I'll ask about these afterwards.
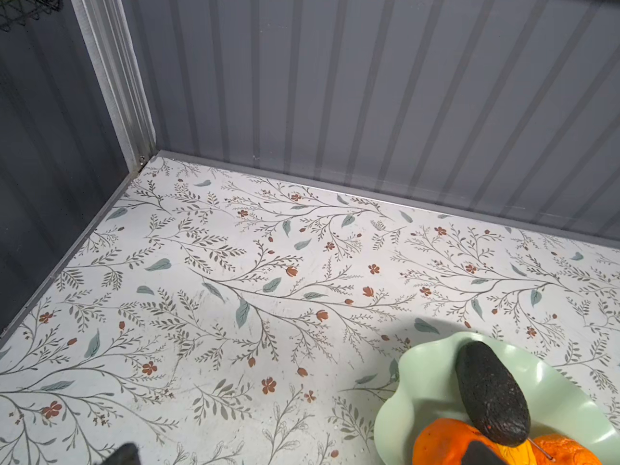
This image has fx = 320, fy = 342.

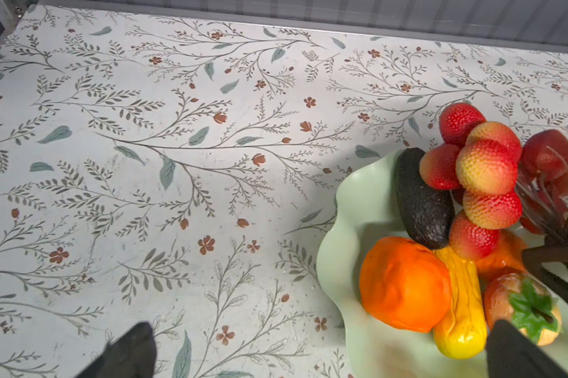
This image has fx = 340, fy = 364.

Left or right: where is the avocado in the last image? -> Right.
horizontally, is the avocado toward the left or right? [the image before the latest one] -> Right.
